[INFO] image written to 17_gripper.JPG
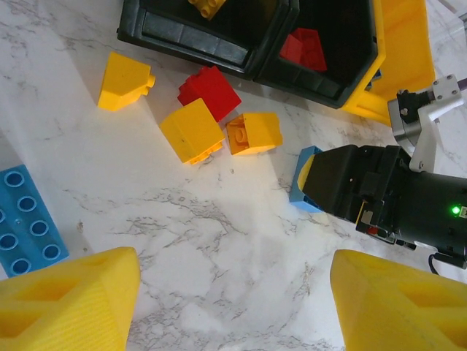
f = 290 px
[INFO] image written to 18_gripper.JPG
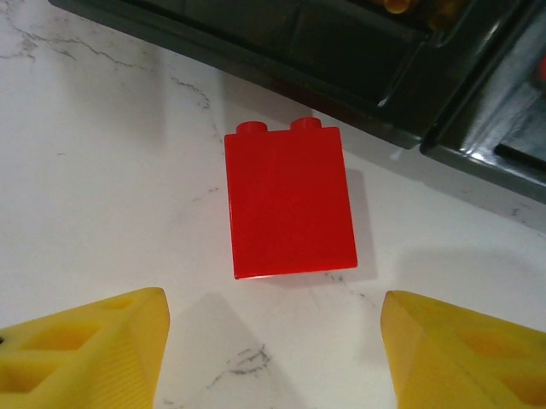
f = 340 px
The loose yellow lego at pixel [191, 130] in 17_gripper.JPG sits 222 millimeters from the camera.
